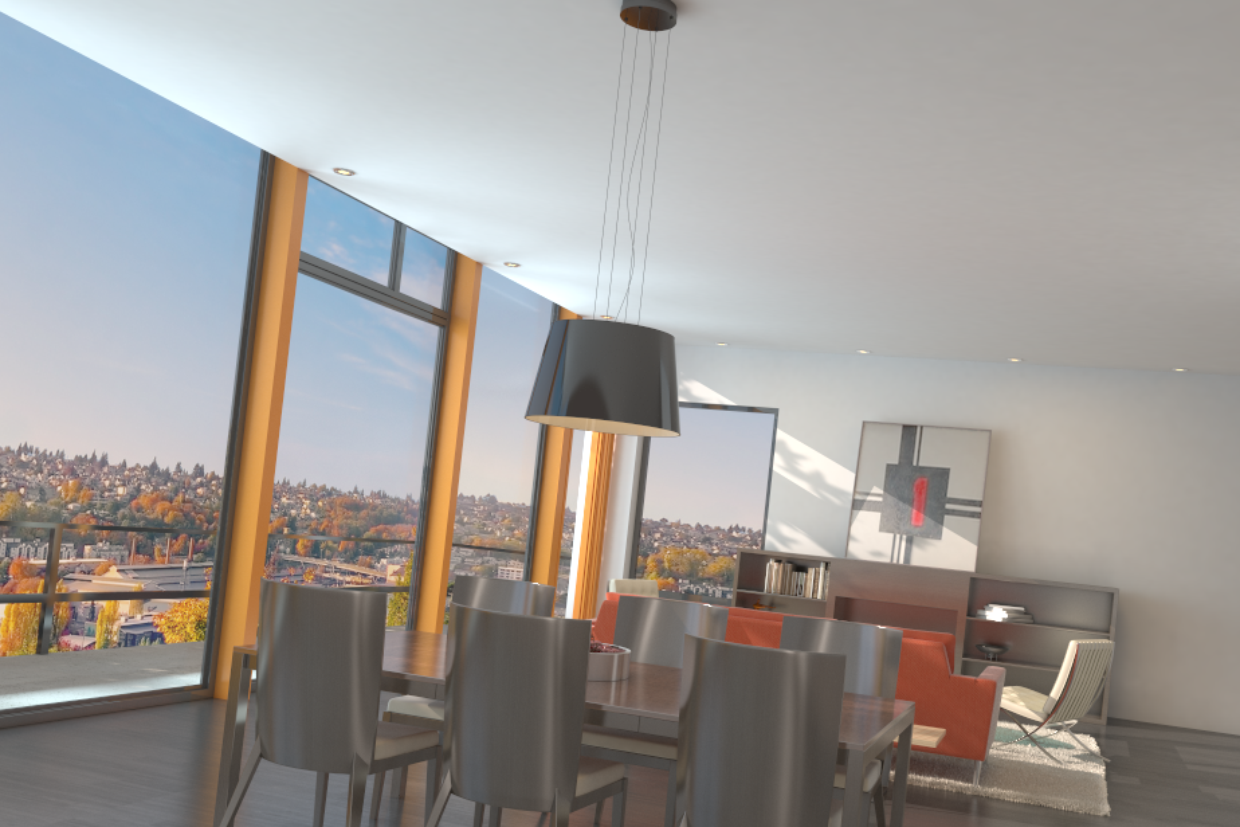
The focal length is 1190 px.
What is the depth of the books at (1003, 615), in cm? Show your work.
Edges: (975, 614), (1033, 618)
True size ≈ 52.1 cm
Apparent size = sqrt((1033 - 975)^2 + (618 - 614)^2) = 58 px
Depth = focal length * true size / apparent size = 1190 * 52.1 / 58 = 1068.9 cm
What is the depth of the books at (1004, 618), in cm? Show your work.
Edges: (976, 616), (1034, 619)
True size ≈ 51.1 cm
Apparent size = sqrt((1034 - 976)^2 + (619 - 616)^2) = 58 px
Depth = focal length * true size / apparent size = 1190 * 51.1 / 58 = 1048.4 cm
